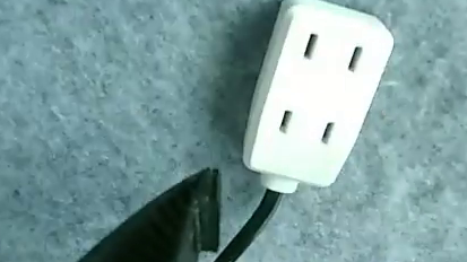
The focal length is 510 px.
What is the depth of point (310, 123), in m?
0.139
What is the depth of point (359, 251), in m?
0.177
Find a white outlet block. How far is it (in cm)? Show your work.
Position in the image: (319, 90)
Edge pixels: (258, 82), (366, 116)
Apparent size = √((366 − 258)² + (116 − 82)²) = 113 px
Physical size ≈ 3.1 cm
Distance = focal length × physical size ÷ apparent size = 510 × 3.1 ÷ 113 = 14.0 cm
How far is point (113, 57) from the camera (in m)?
0.147
